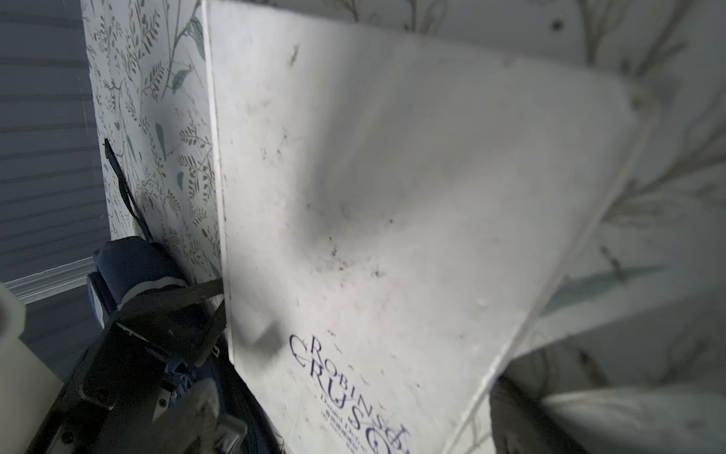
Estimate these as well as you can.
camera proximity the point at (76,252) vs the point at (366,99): The point at (366,99).
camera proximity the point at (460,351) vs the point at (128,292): The point at (460,351).
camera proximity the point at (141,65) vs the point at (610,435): The point at (610,435).
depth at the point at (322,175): 4.1 in.
